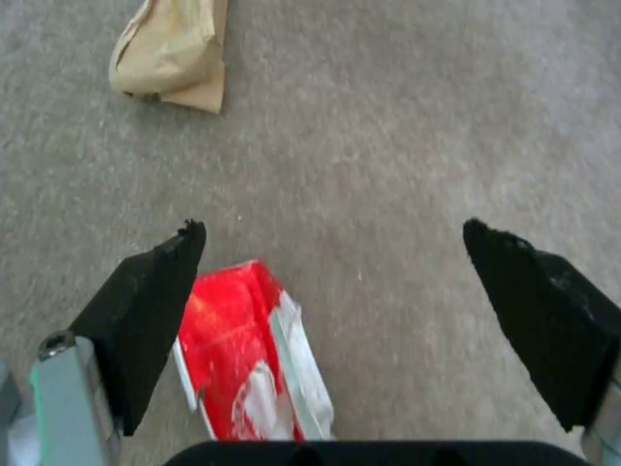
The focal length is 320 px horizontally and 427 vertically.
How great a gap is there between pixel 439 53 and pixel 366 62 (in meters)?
0.09

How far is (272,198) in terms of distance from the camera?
26.6cm

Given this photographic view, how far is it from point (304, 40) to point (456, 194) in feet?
0.61

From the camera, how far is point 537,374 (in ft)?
0.29

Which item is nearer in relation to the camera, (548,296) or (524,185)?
(548,296)

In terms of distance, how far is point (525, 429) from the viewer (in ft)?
0.98

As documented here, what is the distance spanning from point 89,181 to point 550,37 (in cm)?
51.2

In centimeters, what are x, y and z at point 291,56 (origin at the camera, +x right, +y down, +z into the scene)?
(-1.8, -12.1, 29.0)

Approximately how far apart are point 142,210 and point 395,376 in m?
0.23

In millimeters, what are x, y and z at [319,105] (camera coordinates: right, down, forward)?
(8, -88, 291)

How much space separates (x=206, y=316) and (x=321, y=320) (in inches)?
3.67

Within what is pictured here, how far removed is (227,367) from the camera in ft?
0.69

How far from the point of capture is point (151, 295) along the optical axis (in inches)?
3.26

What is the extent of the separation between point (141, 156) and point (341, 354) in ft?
0.65

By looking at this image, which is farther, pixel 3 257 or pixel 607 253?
pixel 607 253

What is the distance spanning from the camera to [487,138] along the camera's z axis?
1.117 feet

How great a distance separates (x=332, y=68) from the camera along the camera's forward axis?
0.984 ft

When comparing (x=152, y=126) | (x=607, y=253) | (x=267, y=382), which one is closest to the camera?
(x=267, y=382)

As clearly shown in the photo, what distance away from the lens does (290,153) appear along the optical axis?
0.28 meters

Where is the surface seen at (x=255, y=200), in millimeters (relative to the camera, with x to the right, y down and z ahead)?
(-45, -20, 262)

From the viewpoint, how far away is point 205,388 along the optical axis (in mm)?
211

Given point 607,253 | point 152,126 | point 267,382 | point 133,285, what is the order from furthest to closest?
point 607,253, point 152,126, point 267,382, point 133,285

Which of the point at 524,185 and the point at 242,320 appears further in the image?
the point at 524,185
